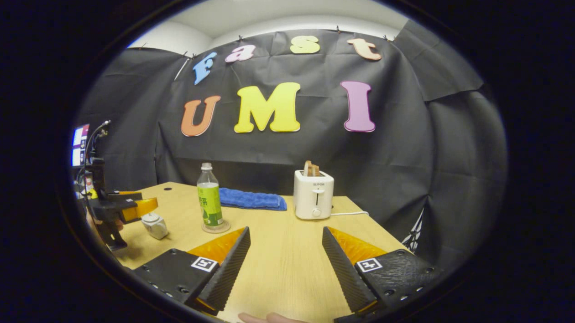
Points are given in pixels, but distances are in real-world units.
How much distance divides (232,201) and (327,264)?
0.46 m

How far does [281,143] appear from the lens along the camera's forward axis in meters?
0.71

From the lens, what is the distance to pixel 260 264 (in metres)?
0.23

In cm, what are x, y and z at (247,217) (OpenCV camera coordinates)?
(-14.3, 22.2, 47.1)

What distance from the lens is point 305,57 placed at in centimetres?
69.1

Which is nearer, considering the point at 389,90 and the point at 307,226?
the point at 307,226

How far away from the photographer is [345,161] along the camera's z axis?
0.65 m

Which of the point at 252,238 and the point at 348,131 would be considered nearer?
the point at 252,238

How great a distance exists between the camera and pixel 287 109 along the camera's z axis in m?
0.70

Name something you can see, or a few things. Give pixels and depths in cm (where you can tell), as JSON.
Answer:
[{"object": "teapot", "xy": [155, 225]}, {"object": "white toaster", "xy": [313, 194], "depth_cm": 44.3}, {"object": "bottle", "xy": [209, 197], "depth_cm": 34.0}]

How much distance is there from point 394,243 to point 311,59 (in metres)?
1.06

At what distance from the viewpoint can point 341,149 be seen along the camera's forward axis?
0.64 meters

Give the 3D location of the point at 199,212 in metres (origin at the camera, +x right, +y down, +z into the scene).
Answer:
(-0.329, 0.212, 0.443)

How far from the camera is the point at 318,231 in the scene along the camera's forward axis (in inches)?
15.07

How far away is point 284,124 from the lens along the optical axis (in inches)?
27.71

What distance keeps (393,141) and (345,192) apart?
14.87 inches

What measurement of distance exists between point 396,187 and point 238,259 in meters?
0.75

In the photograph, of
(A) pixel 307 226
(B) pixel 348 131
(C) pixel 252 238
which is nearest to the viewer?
(C) pixel 252 238
